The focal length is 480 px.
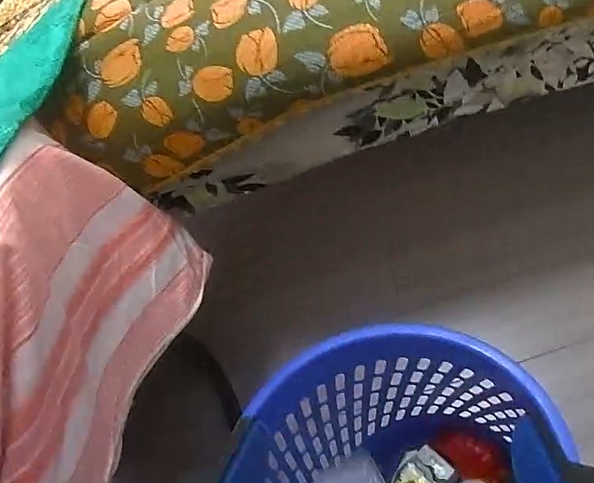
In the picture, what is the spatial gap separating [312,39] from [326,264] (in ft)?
1.307

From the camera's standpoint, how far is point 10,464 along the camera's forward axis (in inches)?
9.82

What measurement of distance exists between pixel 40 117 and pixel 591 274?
2.311 ft

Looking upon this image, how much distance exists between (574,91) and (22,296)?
87.0cm

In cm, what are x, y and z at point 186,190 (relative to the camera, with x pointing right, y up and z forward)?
(-14.9, 7.1, 63.5)

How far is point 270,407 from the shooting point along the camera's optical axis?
353mm

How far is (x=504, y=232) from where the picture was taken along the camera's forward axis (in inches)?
24.99

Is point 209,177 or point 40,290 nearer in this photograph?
point 40,290

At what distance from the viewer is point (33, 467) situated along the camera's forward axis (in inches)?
10.38

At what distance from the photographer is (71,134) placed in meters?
0.474

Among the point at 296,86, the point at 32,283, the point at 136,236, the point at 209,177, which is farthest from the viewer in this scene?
the point at 209,177

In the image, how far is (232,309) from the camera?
2.497ft

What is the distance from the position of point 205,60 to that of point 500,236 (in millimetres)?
458

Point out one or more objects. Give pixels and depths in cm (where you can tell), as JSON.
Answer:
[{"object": "pink striped towel", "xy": [60, 303], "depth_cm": 33.3}, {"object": "red packet", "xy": [468, 450], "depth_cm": 43.6}, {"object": "blue mesh basket", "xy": [386, 337]}]

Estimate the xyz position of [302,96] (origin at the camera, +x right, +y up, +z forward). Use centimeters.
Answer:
(0.2, 13.4, 42.8)

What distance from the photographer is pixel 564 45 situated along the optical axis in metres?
0.473

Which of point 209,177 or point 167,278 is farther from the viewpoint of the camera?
point 209,177

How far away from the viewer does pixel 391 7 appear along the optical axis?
37.5 centimetres
